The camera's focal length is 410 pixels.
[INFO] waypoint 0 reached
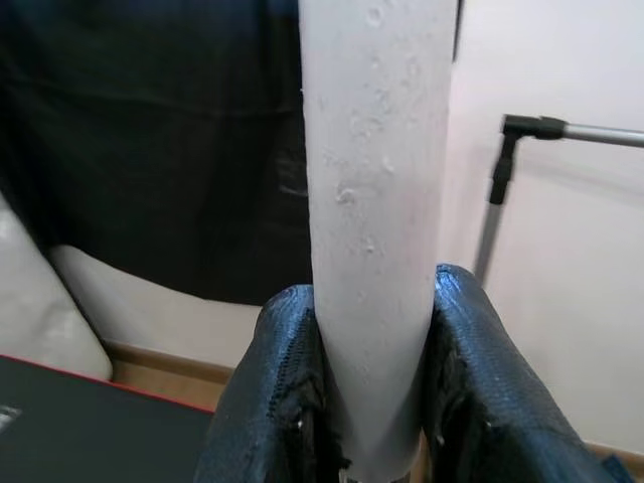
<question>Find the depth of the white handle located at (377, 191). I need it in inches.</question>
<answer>2.3 inches</answer>
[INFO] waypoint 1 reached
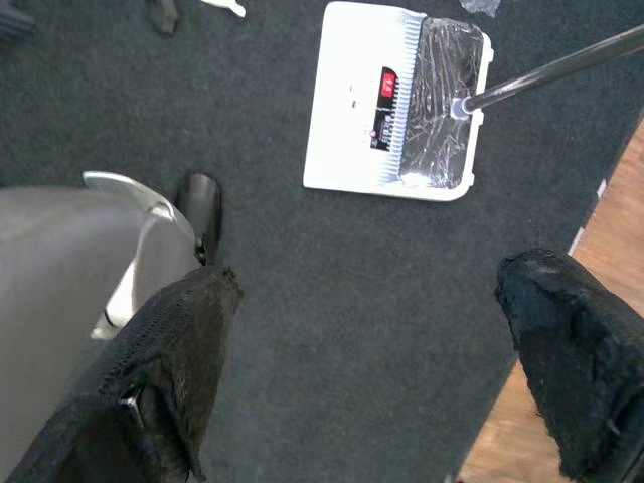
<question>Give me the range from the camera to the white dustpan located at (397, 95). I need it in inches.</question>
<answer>24.1 inches</answer>
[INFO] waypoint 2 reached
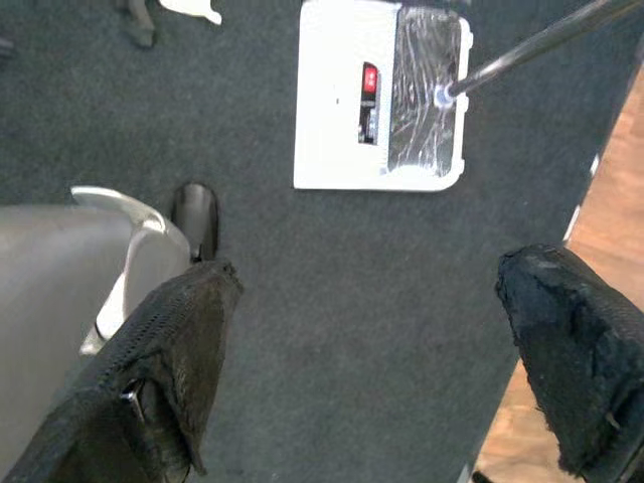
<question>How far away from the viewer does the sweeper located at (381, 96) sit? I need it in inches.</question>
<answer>24.4 inches</answer>
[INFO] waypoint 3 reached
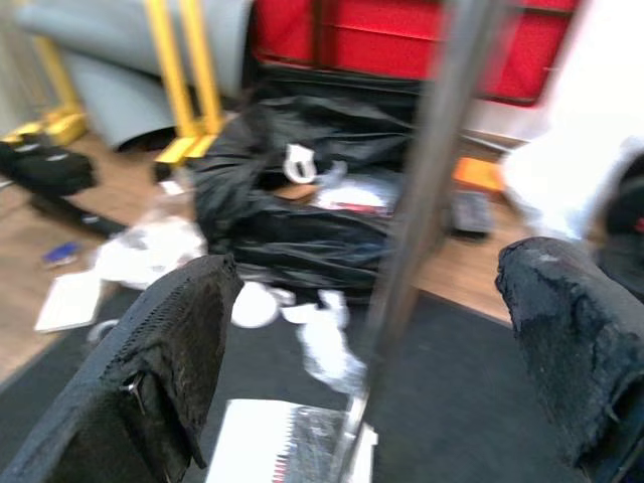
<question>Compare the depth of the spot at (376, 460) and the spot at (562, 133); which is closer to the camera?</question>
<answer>The spot at (376, 460)</answer>
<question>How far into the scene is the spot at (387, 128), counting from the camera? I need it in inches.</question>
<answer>36.2 inches</answer>
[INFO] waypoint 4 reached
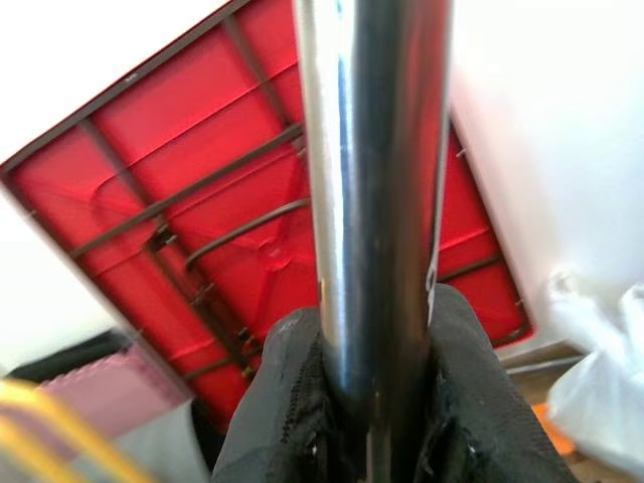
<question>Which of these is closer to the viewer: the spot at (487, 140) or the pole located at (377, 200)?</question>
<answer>The pole located at (377, 200)</answer>
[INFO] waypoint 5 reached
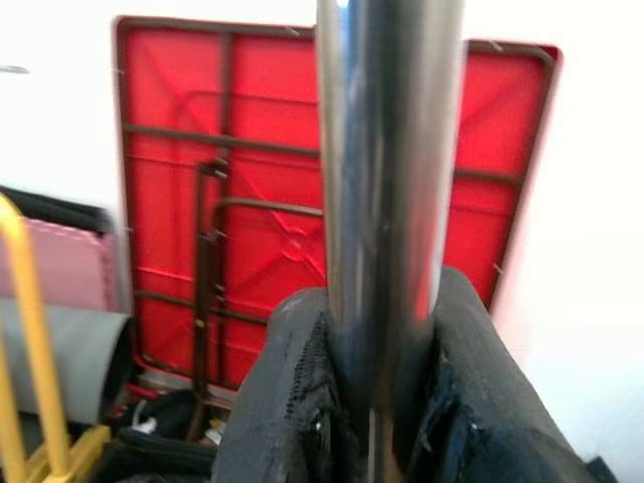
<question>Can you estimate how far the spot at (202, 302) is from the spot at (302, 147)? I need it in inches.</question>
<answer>16.8 inches</answer>
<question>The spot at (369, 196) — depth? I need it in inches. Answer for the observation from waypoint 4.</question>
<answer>3.3 inches</answer>
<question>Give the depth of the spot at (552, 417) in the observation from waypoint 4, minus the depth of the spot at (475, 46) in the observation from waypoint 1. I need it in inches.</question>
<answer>11.8 inches</answer>
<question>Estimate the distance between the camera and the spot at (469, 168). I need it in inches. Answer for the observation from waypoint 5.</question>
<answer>31.3 inches</answer>
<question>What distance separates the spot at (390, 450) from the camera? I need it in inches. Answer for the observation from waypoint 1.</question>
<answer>30.1 inches</answer>
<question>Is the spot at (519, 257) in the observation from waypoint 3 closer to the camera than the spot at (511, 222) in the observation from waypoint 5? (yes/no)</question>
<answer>Yes</answer>
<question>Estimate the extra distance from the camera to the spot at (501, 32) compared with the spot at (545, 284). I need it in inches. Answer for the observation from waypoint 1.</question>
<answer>22.0 inches</answer>
